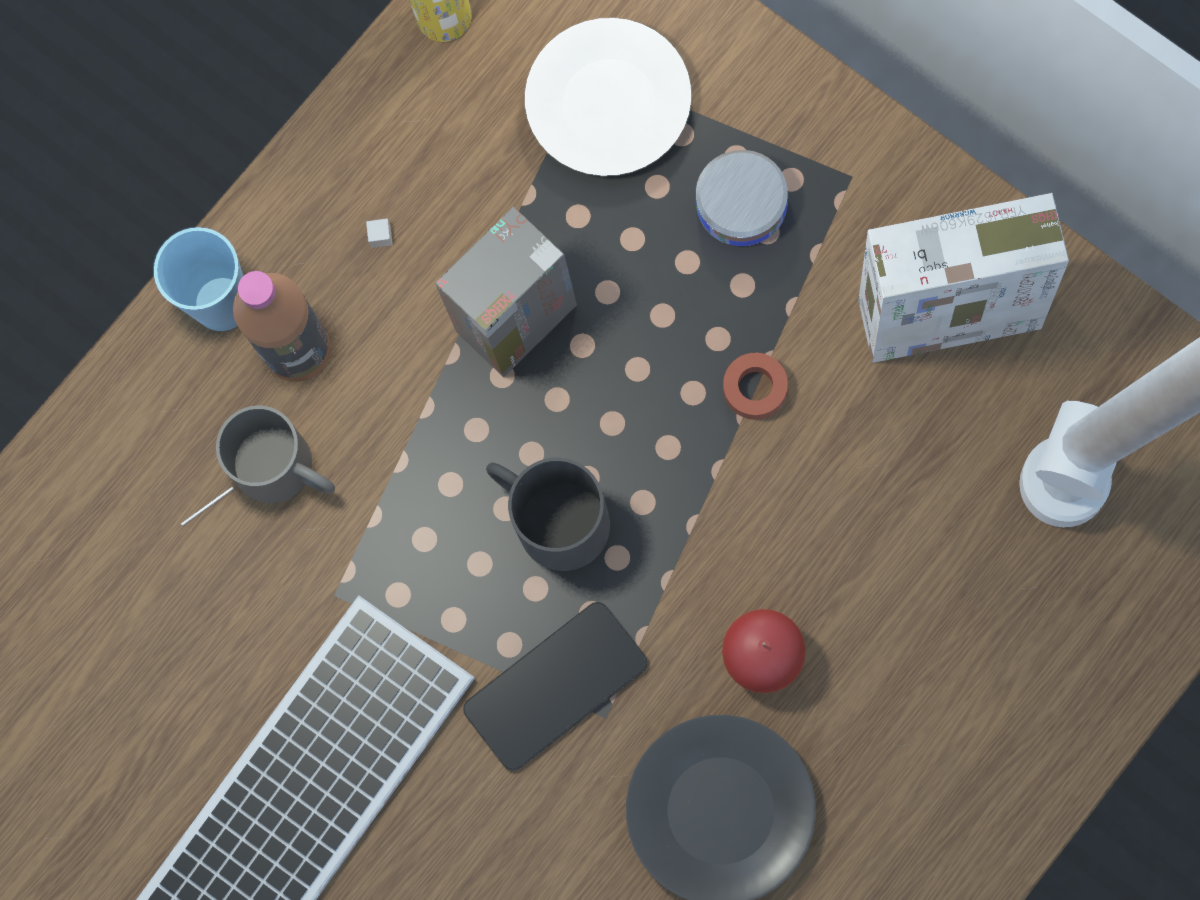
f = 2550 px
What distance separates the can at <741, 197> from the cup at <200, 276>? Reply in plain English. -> approx 1.7 feet
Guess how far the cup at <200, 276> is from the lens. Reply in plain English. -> I'd estimate 7.8 feet.
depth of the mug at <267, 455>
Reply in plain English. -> 7.7 feet or so.
